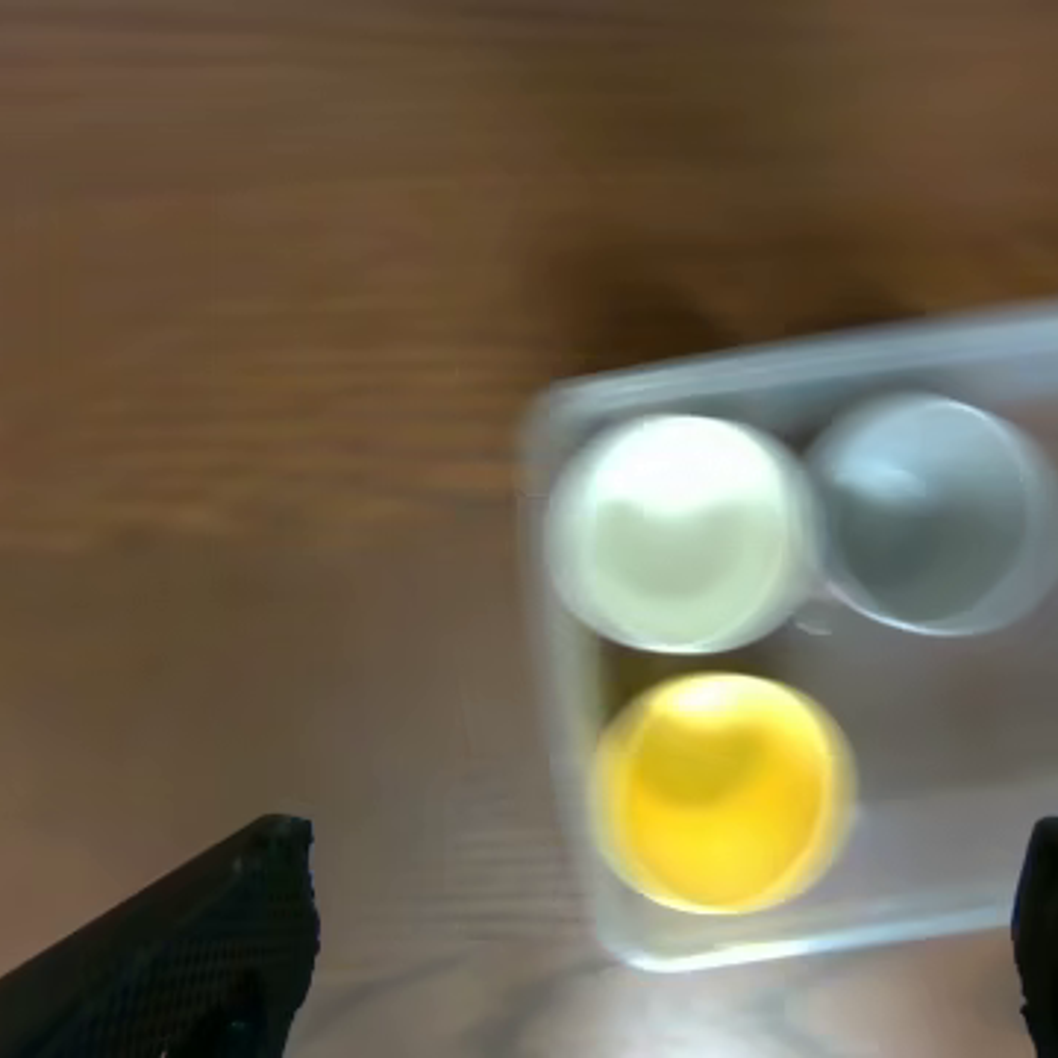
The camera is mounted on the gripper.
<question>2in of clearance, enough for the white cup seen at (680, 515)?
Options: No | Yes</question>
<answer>No</answer>
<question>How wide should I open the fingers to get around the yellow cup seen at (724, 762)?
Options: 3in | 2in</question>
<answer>3in</answer>
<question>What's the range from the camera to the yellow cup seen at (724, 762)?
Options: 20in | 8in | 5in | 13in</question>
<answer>13in</answer>
